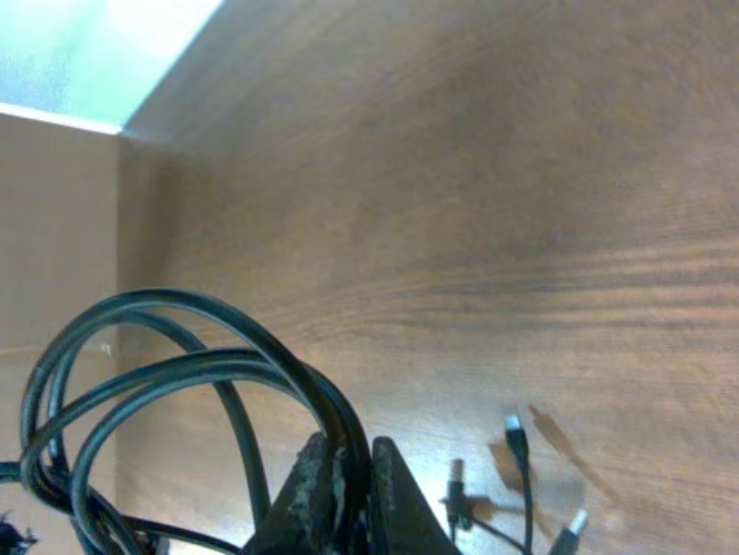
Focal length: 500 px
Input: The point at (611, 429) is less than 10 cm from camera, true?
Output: no
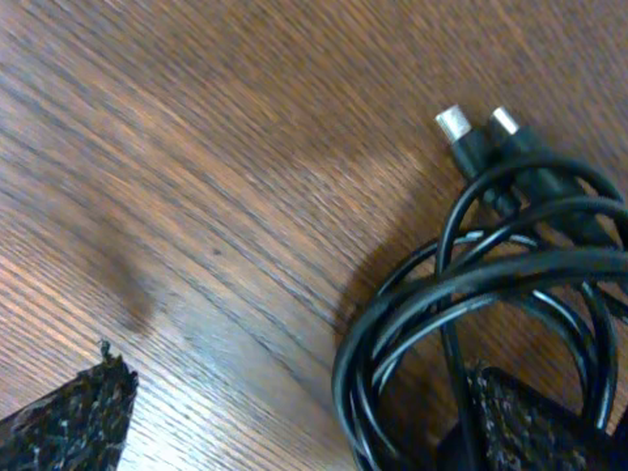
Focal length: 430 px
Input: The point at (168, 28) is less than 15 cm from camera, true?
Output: yes
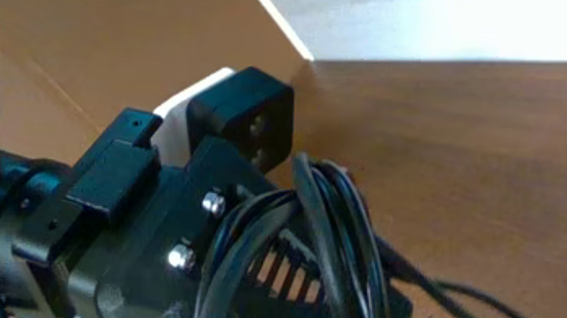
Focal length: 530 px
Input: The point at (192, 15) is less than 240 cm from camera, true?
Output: yes
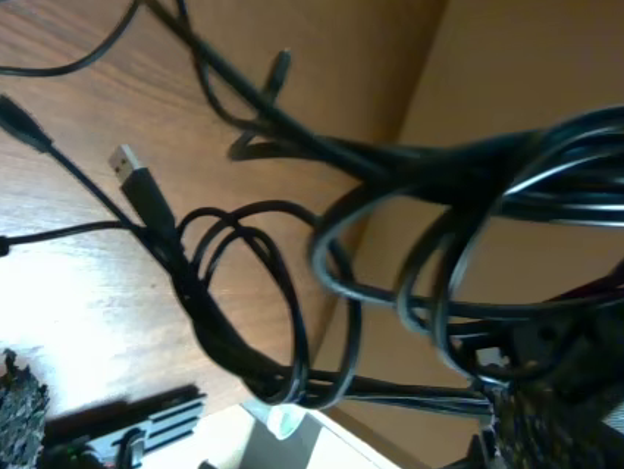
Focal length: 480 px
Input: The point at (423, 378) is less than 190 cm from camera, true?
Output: yes
